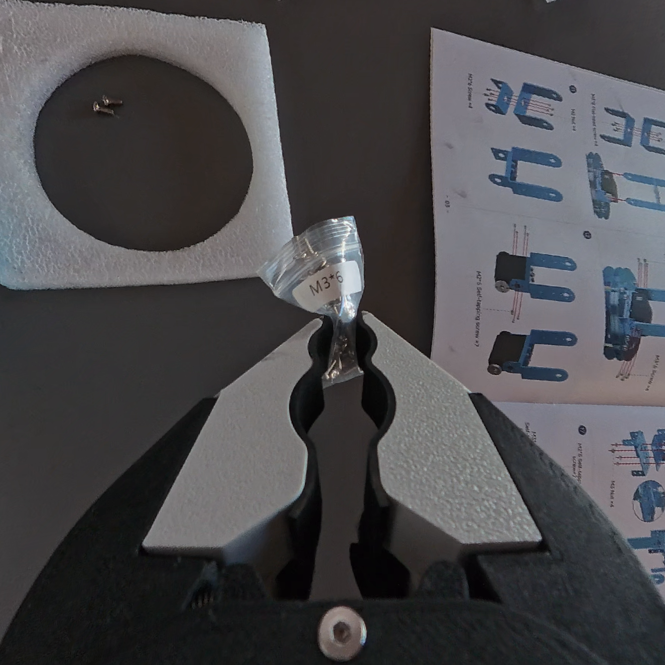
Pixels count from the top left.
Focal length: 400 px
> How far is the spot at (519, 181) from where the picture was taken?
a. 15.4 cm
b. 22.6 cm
b. 22.6 cm
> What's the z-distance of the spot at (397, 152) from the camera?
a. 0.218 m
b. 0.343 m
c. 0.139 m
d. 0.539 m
a. 0.218 m
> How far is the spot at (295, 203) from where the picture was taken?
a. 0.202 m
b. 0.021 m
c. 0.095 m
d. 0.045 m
a. 0.202 m
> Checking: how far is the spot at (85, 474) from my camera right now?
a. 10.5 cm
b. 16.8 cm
b. 16.8 cm
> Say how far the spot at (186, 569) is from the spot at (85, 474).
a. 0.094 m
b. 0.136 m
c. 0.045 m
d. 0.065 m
b. 0.136 m
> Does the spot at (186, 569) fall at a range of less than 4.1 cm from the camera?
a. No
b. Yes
a. No
